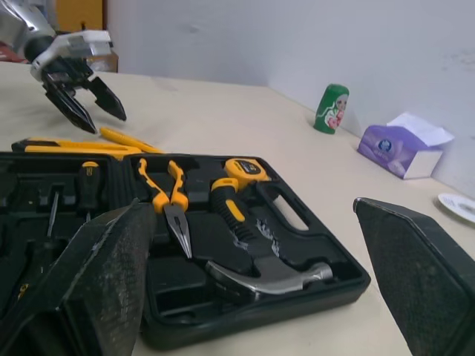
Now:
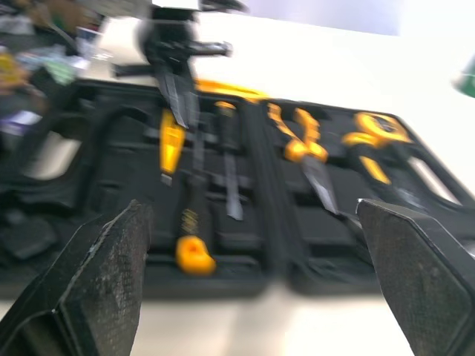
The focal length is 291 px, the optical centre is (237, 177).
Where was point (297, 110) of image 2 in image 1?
[170, 162]
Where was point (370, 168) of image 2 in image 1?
[231, 209]
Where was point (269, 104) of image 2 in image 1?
[141, 160]
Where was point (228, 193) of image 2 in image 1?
hidden
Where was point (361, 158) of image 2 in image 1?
[223, 201]
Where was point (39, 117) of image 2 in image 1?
out of view
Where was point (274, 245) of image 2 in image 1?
hidden
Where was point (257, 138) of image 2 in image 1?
[120, 194]
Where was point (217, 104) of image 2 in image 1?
[84, 165]
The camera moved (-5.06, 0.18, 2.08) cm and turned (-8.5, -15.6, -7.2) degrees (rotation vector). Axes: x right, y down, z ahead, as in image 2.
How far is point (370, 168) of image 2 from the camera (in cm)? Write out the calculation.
In image 1: (231, 209)
Lens distortion: small
Without the rotation = (231, 209) rotated by (8.5, 15.6, 7.2) degrees = (310, 170)
Parallax in x = 310 - 370 = -60 px
Pixels from centre = 310 - 237 = 73 px
Depth = (focal length × move right - pixels from centre × move ahead) / parallax = (291 × (-5.06) - 73 × 2.08) / (-60) = (-1472.46 - 151.84) / (-60) = -1624.3 / (-60) = 27.1 cm
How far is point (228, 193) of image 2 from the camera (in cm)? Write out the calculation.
In image 1: hidden, so can't triangulate
Depth by eye ≈ 22.5 cm
